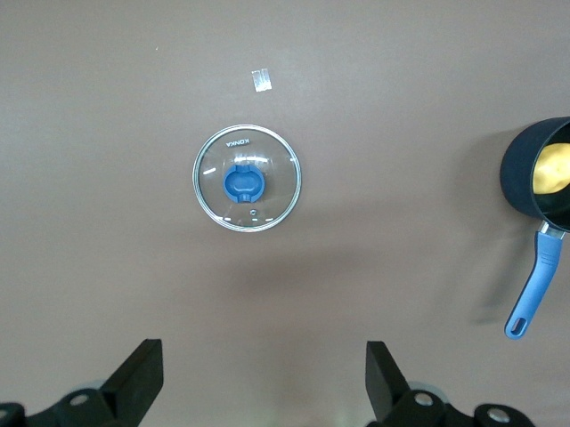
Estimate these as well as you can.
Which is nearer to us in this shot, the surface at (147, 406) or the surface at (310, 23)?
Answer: surface at (147, 406)
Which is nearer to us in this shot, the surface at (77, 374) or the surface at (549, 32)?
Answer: surface at (549, 32)
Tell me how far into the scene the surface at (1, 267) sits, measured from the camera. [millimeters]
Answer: 587
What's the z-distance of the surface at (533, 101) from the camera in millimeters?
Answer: 526
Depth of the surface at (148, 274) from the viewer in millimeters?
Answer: 589
